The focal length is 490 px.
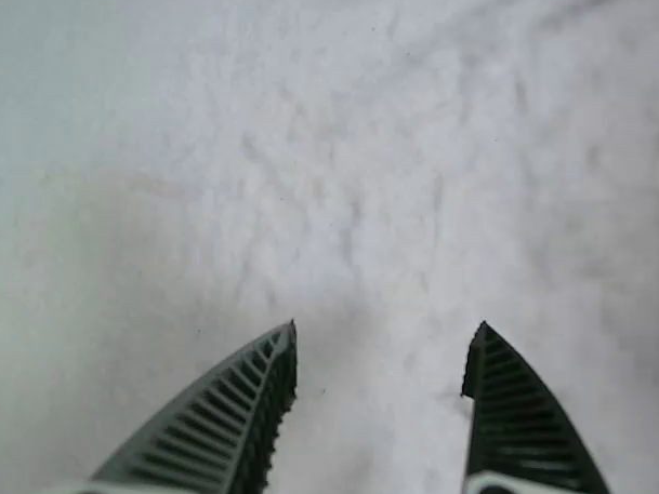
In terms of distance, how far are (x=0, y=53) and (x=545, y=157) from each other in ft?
0.865

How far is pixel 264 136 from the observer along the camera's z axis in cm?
20.4

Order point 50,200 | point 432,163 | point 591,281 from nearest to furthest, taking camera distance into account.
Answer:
point 591,281 → point 432,163 → point 50,200

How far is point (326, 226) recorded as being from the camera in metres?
0.188

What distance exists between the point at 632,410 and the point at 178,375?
154 millimetres

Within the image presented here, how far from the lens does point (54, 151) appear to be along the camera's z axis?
223mm

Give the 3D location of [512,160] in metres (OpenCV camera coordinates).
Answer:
(0.067, -0.032, 0.181)

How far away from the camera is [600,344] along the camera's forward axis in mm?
159

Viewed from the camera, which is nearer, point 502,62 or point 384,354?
point 384,354

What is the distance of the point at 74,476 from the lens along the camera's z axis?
0.181 m

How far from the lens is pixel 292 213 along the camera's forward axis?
19.2cm

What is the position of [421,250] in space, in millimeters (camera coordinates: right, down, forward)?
(34, 1, 179)

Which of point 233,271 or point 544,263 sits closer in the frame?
point 544,263

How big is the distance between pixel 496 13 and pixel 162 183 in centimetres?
15.4

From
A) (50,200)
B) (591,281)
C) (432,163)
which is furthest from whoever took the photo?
(50,200)

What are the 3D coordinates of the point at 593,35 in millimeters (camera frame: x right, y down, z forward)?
(101, -81, 189)

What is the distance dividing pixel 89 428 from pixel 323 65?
6.78 inches

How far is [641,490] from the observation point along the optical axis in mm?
146

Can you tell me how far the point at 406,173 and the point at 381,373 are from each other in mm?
75

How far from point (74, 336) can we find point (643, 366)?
0.206 m

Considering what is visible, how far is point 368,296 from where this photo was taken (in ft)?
0.583

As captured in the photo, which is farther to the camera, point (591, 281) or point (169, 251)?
point (169, 251)

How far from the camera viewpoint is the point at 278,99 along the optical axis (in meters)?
0.208
